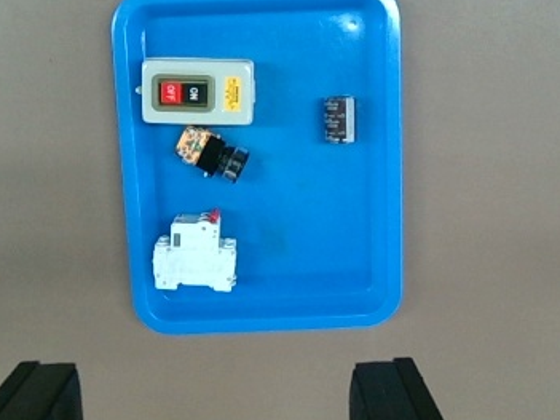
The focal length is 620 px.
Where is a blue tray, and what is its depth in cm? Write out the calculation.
Pixel: (311, 213)
Endpoints: (122, 163), (401, 151)
Apparent span = sqrt((401 - 122)^2 + (163 - 151)^2) = 279 px
Physical span: about 26.4 cm
Depth = focal length * physical span / apparent span = 620 * 26.4 / 279 = 58.7 cm
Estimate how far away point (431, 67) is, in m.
0.600
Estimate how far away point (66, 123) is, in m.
0.610
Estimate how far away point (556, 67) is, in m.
0.599
